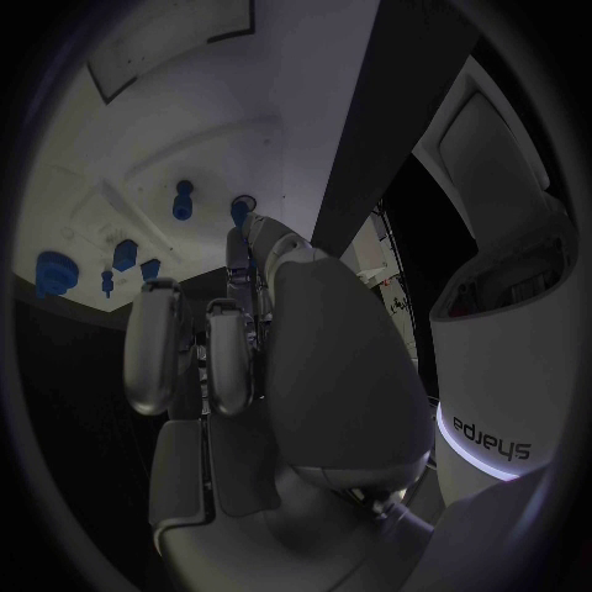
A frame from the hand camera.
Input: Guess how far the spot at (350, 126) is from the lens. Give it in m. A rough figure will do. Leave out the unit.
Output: 0.09
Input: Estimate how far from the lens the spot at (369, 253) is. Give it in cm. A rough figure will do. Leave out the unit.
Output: 138
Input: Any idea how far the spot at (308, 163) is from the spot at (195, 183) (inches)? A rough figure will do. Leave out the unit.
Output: 3
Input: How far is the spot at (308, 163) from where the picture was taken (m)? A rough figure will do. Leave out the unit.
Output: 0.12
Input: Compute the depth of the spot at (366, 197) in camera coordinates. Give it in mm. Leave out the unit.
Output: 179
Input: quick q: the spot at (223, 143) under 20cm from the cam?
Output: Yes
